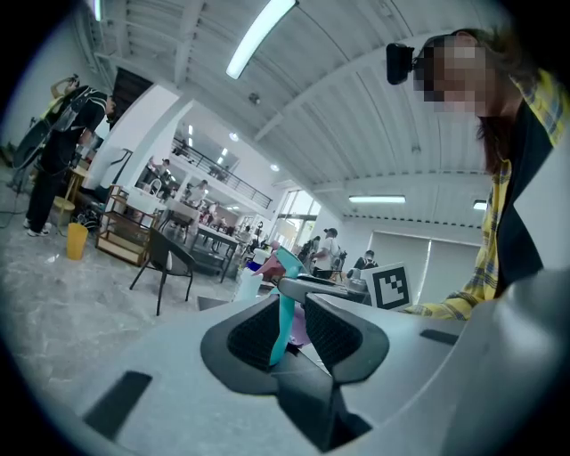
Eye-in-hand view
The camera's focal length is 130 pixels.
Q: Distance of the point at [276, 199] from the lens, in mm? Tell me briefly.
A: From the lens, the point at [276, 199] is about 5227 mm away.
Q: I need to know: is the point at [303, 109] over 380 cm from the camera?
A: no
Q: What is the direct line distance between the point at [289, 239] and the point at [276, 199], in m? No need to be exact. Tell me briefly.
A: distance from the point at [289, 239] to the point at [276, 199] is roughly 1.69 m
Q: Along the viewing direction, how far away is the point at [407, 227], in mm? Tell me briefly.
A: The depth of the point at [407, 227] is 3090 mm.
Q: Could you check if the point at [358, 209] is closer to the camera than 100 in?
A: no
